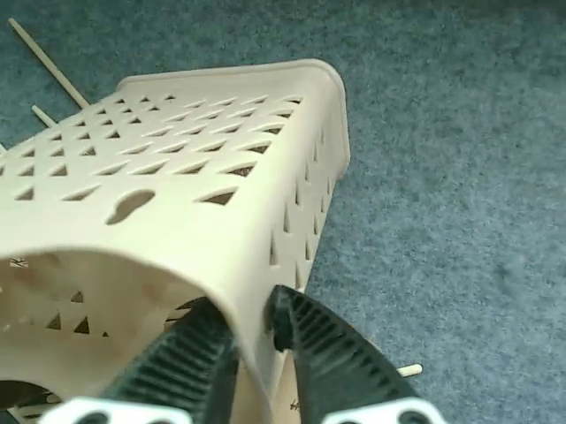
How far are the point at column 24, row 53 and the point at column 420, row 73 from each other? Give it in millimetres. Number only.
301

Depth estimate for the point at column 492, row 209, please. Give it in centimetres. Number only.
27.3

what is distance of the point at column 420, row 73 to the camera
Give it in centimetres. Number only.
29.3

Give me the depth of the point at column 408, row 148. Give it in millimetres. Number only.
283

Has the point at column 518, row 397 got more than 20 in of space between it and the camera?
no

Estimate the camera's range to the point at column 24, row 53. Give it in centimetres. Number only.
30.6

